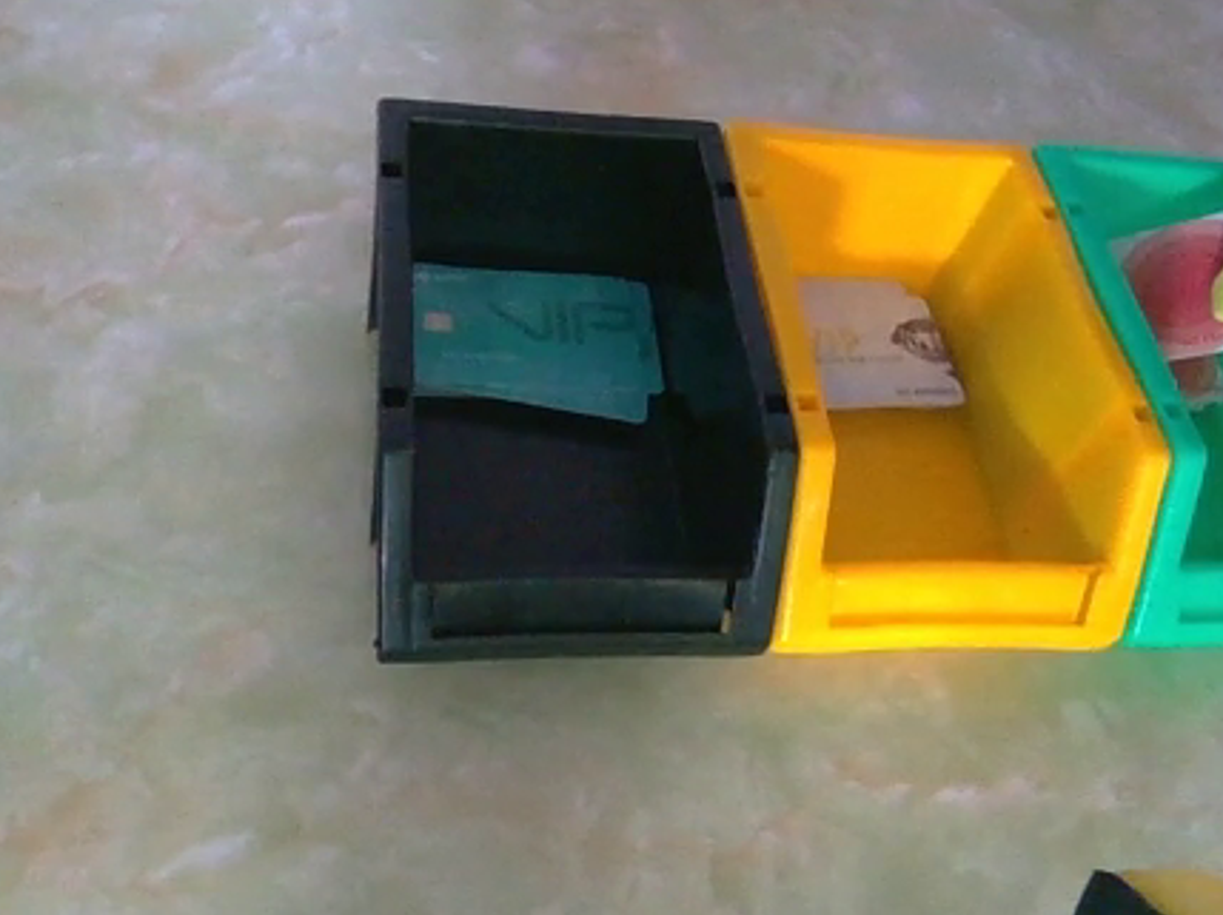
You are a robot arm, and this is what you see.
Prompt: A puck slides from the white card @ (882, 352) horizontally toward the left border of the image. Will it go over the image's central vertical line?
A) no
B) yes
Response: B

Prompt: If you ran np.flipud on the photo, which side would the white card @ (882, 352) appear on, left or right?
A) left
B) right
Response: B

